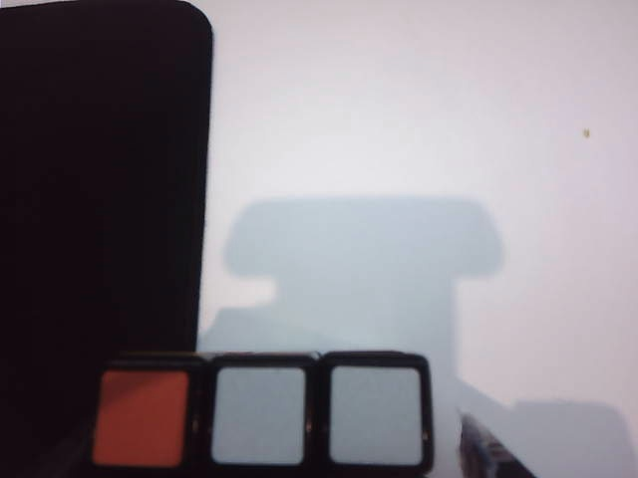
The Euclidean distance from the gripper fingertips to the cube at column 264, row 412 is 1.9 cm.
